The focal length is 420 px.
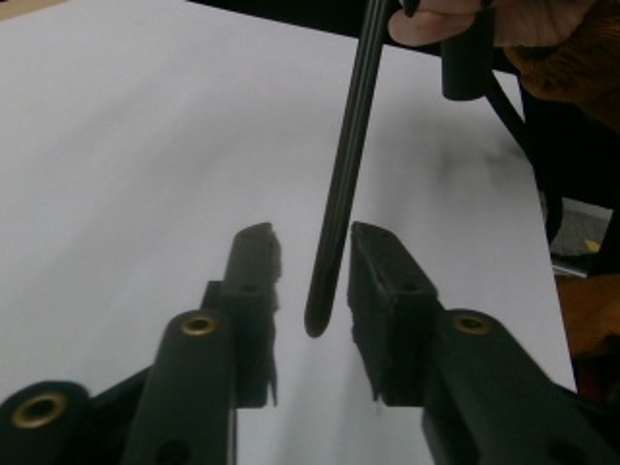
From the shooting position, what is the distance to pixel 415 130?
0.351 meters

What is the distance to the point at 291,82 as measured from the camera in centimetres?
38.1

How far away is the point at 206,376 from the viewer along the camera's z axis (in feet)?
0.191

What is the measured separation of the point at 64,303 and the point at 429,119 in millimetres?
316

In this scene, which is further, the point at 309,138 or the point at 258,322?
the point at 309,138

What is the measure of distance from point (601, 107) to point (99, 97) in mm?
374

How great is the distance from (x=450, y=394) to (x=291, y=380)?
108 millimetres

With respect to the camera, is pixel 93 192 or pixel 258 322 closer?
pixel 258 322

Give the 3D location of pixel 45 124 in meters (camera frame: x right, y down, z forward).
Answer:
(-0.176, -0.072, 0.264)

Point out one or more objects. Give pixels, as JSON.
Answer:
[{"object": "pen", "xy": [343, 185]}]

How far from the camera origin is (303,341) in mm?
181

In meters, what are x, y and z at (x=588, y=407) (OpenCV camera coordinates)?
(0.041, 0.026, 0.066)

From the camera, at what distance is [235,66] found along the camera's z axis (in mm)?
385

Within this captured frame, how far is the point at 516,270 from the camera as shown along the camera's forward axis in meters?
0.243

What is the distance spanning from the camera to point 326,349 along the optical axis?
180mm

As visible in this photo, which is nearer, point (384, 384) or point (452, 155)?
point (384, 384)

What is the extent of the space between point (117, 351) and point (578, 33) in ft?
1.061

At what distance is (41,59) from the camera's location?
333 millimetres
